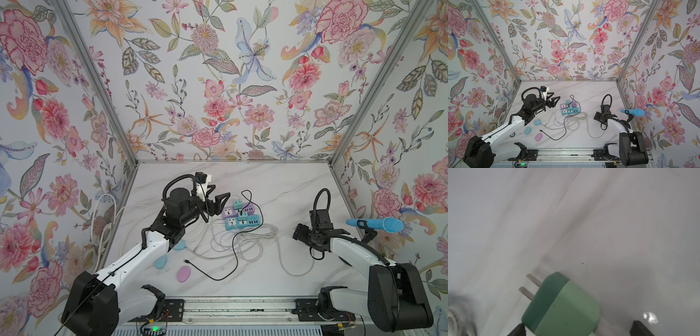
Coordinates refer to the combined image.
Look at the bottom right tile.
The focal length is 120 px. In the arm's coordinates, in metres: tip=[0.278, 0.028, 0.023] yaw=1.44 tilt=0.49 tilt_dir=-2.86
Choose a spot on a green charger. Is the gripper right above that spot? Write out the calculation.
Green charger: at (561, 315)
Spot straight below the gripper: (575, 332)
Error right in the picture ≈ -0.007 m
Error up in the picture ≈ 0.019 m
Picture right, in the arm's axes = (cos(yaw), sin(yaw)) = (cos(1.44), sin(1.44)) = (0.130, 0.991)
Picture up, in the arm's axes = (-sin(yaw), cos(yaw)) = (-0.991, 0.130)
Move = error right × picture right + error up × picture up = -0.007 × (0.130, 0.991) + 0.019 × (-0.991, 0.130) = (-0.020, -0.004) m
New position = tip + move = (0.278, 0.028) + (-0.020, -0.004) = (0.258, 0.024) m
Distance to move = √((-0.020)² + (-0.004)²) = 0.02040 m
Lined up (within 0.02 m)? 0.02040 ≥ 0.02, so no
